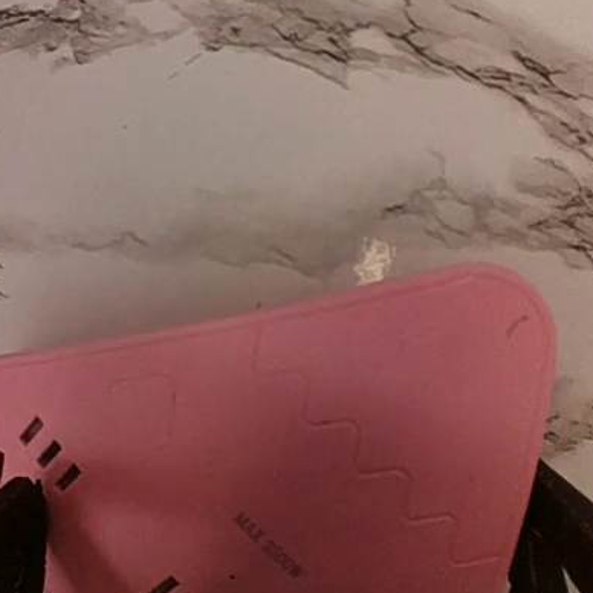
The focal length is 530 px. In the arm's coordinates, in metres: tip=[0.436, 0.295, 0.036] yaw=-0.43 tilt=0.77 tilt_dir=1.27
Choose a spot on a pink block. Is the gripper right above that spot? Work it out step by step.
Pink block: at (274, 448)
Spot straight below the gripper: (266, 512)
Gap right in the picture ≈ 0.003 m
Gap up in the picture ≈ 0.015 m
Picture right, in the arm's axes = (cos(yaw), sin(yaw)) = (cos(-0.43), sin(-0.43)) = (0.909, -0.417)
Picture up, in the arm's axes = (-sin(yaw), cos(yaw)) = (0.417, 0.909)
Move = gap right × picture right + gap up × picture up = 0.003 × (0.909, -0.417) + 0.015 × (0.417, 0.909) = (0.009, 0.012) m
Target = tip + move = (0.436, 0.295) + (0.009, 0.012) = (0.445, 0.307) m
Length of the move = √(0.009² + 0.012²) = 0.015 m
Lined up (within 0.02 m)? 0.015 < 0.02, so yes
